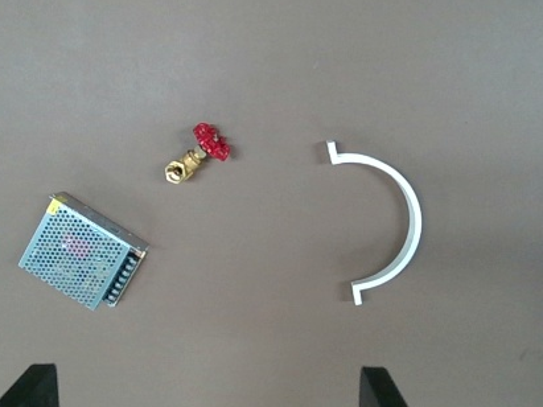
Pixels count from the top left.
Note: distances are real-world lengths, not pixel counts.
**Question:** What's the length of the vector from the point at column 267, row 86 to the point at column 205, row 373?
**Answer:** 37.5 centimetres

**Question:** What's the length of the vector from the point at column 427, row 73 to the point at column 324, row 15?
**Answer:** 13.5 centimetres

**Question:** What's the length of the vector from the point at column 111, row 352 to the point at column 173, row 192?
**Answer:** 23.3 centimetres

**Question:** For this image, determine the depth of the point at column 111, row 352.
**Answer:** 66.5 centimetres

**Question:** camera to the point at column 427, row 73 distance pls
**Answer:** 59.5 centimetres

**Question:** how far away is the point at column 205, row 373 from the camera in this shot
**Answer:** 66.8 centimetres

